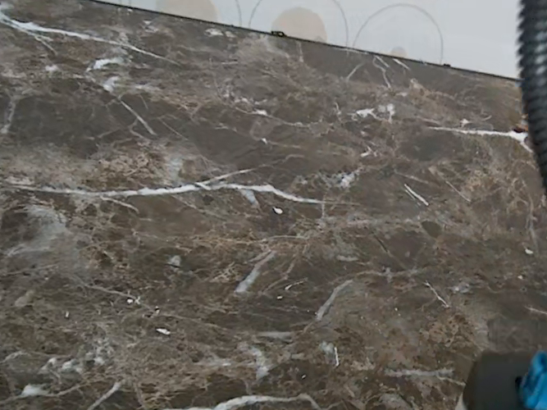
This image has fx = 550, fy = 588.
**How much distance separates the camera from the point at (143,213)?**
39.7 cm

**How far does the point at (319,335) sit from the point at (71,280)?**
15.0 cm

**Tell me how far into the scene the point at (523,158) sits, measured from the camera.**
50.3 cm

**In this picture, how far from the camera is the point at (71,280)?**
35.7 cm

**Say the depth of the point at (303,256).**
38.9 cm

**What distance is the point at (492,187) from the camera at?**
46.9 cm

